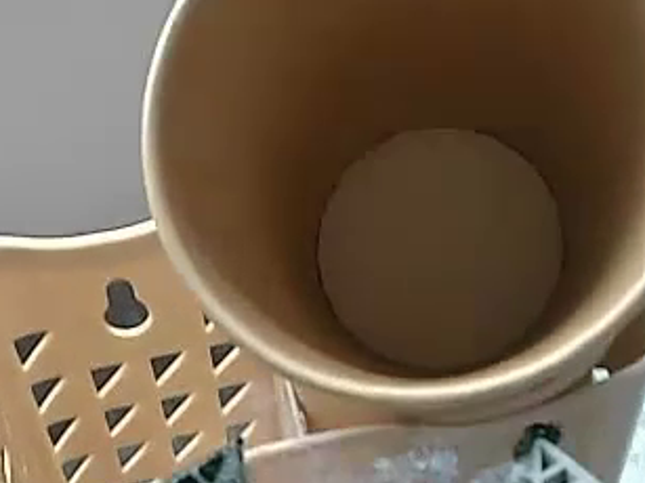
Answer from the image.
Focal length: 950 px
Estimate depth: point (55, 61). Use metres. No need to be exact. Approx. 0.37 m.
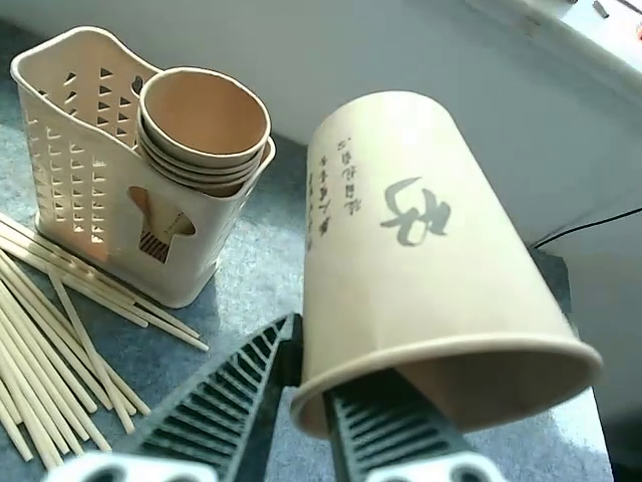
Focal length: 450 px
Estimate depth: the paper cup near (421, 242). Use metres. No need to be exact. Approx. 0.10 m.
